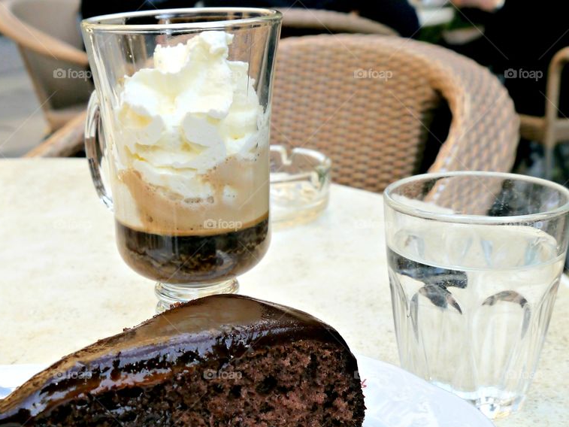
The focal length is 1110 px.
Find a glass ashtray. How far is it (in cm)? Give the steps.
Location: (298, 185)
Edge pixels: (292, 225), (303, 147)
Size in pixels = √((303 - 292)² + (225 - 147)²) = 79 px
Real size ≈ 5.0 cm
Depth = focal length × real size / size in pixels = 1110 × 5.0 / 79 = 70.3 cm
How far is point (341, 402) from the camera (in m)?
0.489
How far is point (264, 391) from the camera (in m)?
0.478
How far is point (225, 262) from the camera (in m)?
0.546
